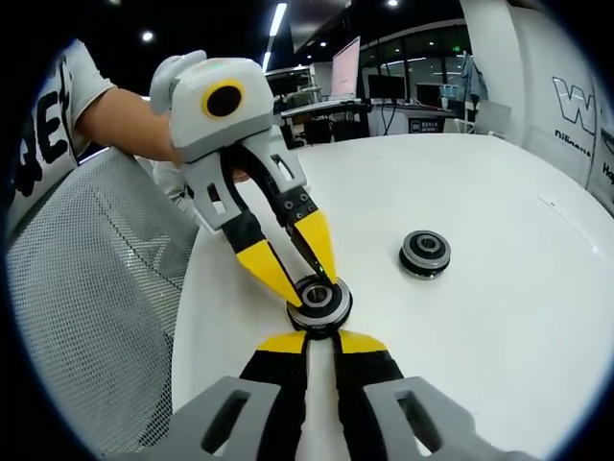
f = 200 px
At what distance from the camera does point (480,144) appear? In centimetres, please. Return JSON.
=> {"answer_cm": 46.5}
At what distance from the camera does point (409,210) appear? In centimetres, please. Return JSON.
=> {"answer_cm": 21.6}
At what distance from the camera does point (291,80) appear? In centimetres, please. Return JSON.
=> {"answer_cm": 301.2}
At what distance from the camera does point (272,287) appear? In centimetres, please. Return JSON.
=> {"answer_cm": 11.4}
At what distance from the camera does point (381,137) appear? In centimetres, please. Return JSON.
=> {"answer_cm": 52.4}
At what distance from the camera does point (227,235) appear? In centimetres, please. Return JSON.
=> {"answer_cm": 11.6}
